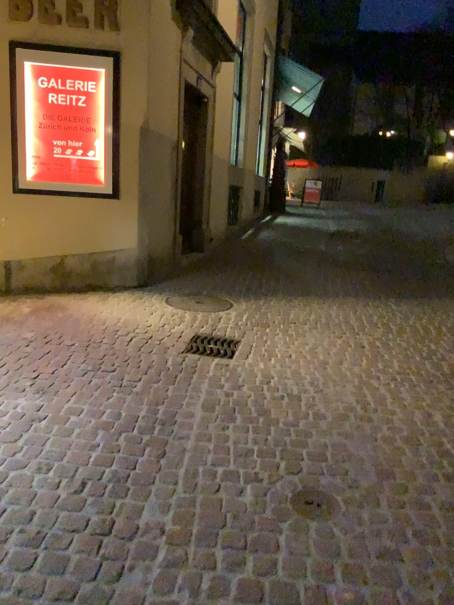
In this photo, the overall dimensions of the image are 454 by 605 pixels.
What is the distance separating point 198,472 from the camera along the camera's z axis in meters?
2.24

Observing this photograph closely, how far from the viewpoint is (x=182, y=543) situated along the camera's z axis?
71.0 inches

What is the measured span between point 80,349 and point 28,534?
1931 millimetres

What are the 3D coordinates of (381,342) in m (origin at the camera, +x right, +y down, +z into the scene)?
(1.28, 0.39, 4.16)

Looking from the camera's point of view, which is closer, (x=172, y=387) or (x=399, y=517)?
(x=399, y=517)

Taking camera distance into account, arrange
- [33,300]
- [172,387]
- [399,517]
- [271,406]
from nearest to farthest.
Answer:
[399,517] < [271,406] < [172,387] < [33,300]

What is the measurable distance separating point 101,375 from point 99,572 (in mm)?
1639

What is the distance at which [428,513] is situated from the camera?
6.65ft

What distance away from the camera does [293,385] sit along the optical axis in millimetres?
3256

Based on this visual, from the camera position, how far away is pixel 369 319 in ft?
15.9

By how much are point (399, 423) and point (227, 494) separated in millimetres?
1168

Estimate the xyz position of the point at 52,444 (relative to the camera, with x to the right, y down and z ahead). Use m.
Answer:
(-0.81, 0.69, 2.34)

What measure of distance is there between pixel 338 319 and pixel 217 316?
1.16 metres

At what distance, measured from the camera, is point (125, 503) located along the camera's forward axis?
1.99 metres

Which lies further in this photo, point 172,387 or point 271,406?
point 172,387

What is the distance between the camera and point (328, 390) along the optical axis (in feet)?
10.5

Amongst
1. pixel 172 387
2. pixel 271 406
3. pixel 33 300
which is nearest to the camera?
pixel 271 406

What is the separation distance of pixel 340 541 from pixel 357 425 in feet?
3.11

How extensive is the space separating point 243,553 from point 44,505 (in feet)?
2.55

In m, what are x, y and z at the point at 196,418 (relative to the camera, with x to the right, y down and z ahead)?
(-0.16, 0.67, 2.74)

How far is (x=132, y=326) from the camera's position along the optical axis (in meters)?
4.27

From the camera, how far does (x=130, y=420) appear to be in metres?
2.64

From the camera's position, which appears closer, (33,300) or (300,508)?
(300,508)
